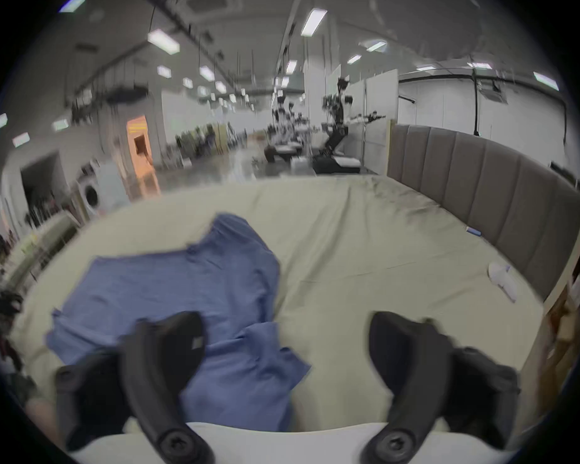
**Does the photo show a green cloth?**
No

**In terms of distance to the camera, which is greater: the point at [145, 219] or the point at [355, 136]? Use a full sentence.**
Of the two, the point at [145, 219] and the point at [355, 136], the farther is the point at [355, 136].

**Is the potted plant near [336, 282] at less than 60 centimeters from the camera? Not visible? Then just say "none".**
none

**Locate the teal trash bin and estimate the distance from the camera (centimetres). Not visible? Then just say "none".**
none

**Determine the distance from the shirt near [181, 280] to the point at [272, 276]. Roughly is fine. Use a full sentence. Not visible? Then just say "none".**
The estimated distance from the point at [272, 276] to the shirt near [181, 280] is 20 centimeters.

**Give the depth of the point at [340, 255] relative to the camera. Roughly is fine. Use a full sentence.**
The distance from the camera to the point at [340, 255] is 39 centimeters.

